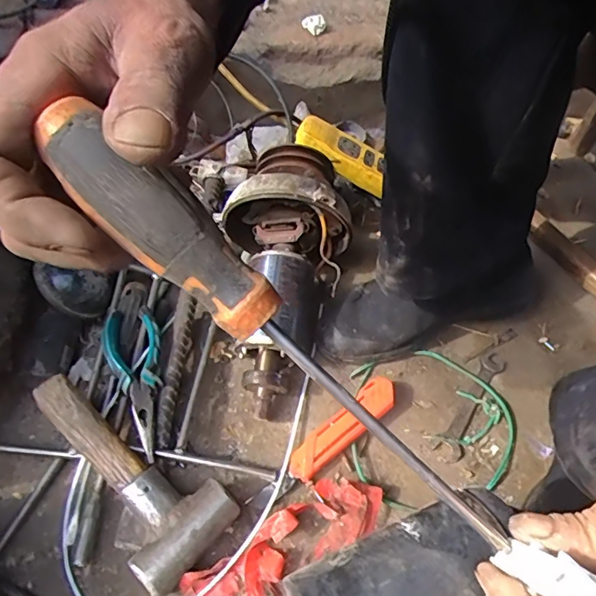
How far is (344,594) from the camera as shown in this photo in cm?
21.9

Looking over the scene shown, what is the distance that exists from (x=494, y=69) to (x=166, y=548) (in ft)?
1.373

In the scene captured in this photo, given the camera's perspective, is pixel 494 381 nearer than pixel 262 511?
No

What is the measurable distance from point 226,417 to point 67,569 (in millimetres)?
184

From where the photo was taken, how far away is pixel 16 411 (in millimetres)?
484

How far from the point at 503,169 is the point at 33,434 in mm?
496

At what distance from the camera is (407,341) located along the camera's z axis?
0.531 metres

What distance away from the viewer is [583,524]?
204 millimetres

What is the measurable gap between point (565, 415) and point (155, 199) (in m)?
0.342

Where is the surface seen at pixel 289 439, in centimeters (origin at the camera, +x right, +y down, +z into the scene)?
(-0.8, 14.0, 47.9)

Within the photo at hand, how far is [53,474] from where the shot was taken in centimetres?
44.0

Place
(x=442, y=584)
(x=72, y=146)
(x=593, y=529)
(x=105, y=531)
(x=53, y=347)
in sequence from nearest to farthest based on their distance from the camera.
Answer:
(x=72, y=146) < (x=593, y=529) < (x=442, y=584) < (x=105, y=531) < (x=53, y=347)

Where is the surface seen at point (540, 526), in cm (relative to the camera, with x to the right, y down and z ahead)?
(10.4, 9.8, 20.7)

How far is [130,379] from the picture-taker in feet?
1.508

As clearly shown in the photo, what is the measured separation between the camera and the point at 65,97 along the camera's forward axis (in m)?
0.166

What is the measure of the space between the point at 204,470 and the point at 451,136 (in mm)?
360

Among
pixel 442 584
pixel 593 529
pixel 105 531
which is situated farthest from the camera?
pixel 105 531

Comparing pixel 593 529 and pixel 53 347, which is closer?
pixel 593 529

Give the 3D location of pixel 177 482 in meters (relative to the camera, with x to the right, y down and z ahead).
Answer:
(-0.113, 0.172, 0.452)

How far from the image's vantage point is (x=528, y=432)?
50.7 centimetres

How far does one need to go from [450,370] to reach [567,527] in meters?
0.350

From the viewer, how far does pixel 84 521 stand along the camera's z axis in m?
0.404
